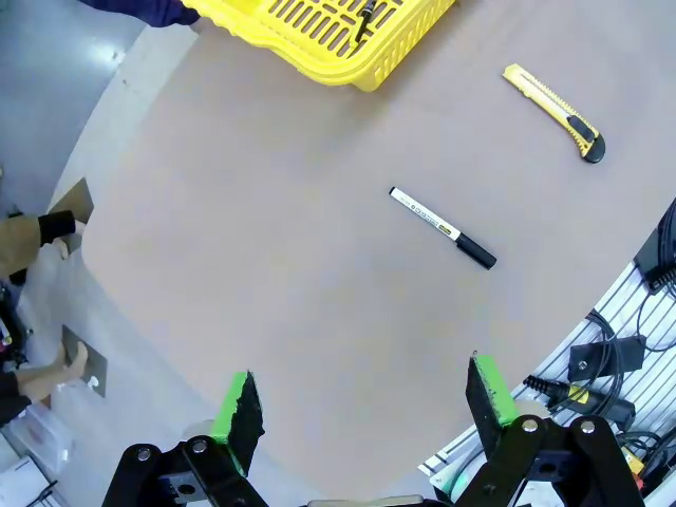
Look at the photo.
What's the depth of the spot at pixel (364, 462) in this frame? Give it in m. Leave out the unit.
=> 0.471
What's the camera depth reading for the spot at pixel (206, 187)? Give it in m. Leave out the unit.
=> 0.454
Distance between the worktop near (264, 232) and the spot at pixel (526, 345) please
Give it in m. Leave out the unit.
=> 0.338
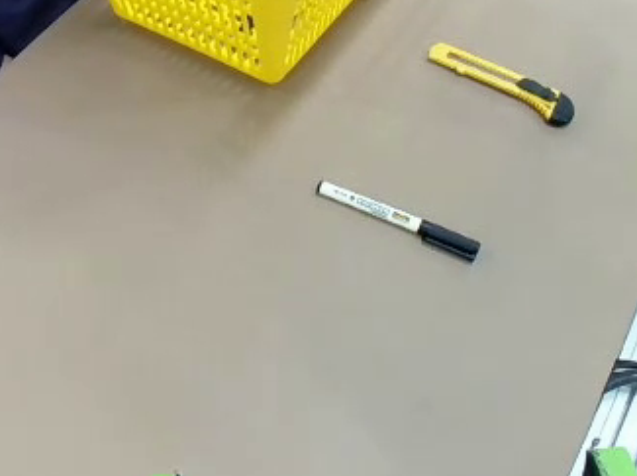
What's the depth of the spot at pixel (48, 332) in this frame? Give it in m. Leave out the unit.
=> 0.500
What's the camera depth reading for the marker near (398, 218)? Give it in m. Leave out the unit.
=> 0.554
Distance between the spot at pixel (48, 332) and the marker near (398, 218) please
Give it in m. Leave out the unit.
=> 0.283
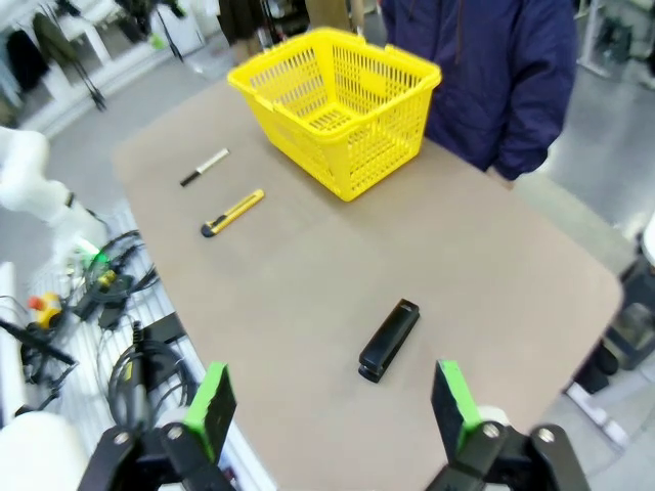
What's the depth of the spot at pixel (483, 147) in this frame? Give it in m. Leave out the unit.
=> 0.777
What's the camera depth reading for the stapler near (389, 340)? Give it in m. Leave out the unit.
=> 0.471
Distance between the spot at pixel (552, 58) and the stapler near (389, 340) please
Give it in m. Leave out the unit.
=> 0.602
